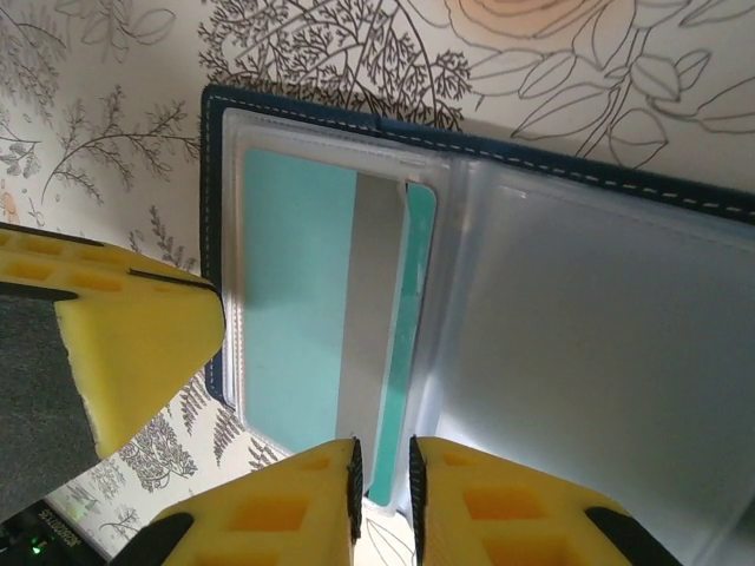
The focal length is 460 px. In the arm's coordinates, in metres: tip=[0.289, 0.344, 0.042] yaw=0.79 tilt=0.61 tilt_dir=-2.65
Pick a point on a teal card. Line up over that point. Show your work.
Teal card: pixel (295, 295)
Going straight down, the gripper lands at: (431, 414)
Error right in the image ≈ -0.038 m
Error up in the image ≈ 0.024 m
Image right, in the arm's axes = (cos(yaw), sin(yaw)) = (cos(0.79), sin(0.79)) = (0.704, 0.710)
Image up, in the arm's axes = (-sin(yaw), cos(yaw)) = (-0.710, 0.704)
Move = error right × image right + error up × image up = -0.038 × (0.704, 0.710) + 0.024 × (-0.710, 0.704) = (-0.044, -0.010) m
New position = tip + move = (0.289, 0.344) + (-0.044, -0.010) = (0.245, 0.334) m
Length of the move = √((-0.044)² + (-0.010)²) = 0.045 m
Lined up before the move (within 0.02 m)? 0.045 ≥ 0.02, so no
